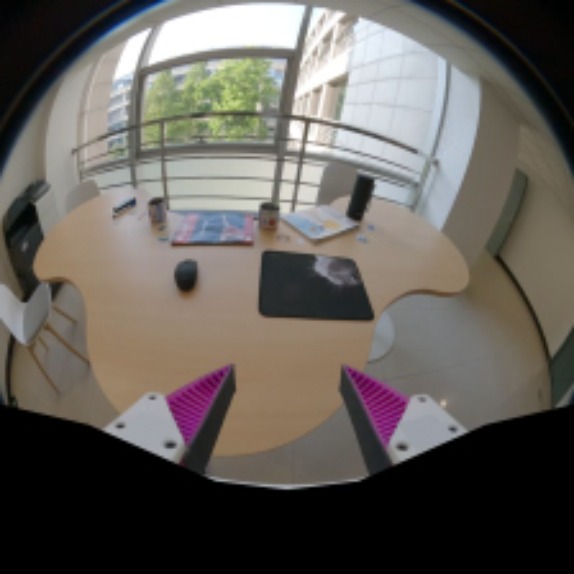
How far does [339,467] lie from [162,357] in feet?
3.299

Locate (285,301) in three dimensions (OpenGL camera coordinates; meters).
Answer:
(-0.004, -0.036, -0.542)

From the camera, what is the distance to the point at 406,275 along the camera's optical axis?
2.296 ft

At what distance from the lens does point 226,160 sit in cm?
175.0

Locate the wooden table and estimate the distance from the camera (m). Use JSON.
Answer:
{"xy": [155, 334], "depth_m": 0.421}

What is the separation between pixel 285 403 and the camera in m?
0.368

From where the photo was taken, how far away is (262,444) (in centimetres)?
30.5

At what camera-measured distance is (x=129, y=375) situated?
340 millimetres

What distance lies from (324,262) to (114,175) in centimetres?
252.7

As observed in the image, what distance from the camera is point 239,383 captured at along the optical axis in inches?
15.10

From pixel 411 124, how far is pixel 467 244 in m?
1.379

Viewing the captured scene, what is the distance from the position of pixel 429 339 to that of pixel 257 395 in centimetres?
158.0

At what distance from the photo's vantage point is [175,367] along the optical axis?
38.0cm

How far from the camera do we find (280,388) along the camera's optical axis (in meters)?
0.389

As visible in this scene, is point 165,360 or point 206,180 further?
point 206,180

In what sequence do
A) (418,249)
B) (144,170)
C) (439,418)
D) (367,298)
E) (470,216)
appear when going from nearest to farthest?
(439,418), (367,298), (418,249), (470,216), (144,170)

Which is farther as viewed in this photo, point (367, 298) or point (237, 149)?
point (237, 149)

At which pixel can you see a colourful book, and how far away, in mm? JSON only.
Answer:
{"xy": [213, 229], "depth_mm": 724}

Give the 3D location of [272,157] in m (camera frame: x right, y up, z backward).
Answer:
(-0.131, 1.160, -1.785)

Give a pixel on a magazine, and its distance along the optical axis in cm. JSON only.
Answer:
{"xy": [319, 224], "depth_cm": 83.3}

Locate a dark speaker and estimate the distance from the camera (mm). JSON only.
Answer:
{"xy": [362, 196], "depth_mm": 866}

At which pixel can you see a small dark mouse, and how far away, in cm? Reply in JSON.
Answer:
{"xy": [185, 272], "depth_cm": 51.8}

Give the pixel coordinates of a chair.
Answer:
(32,311)
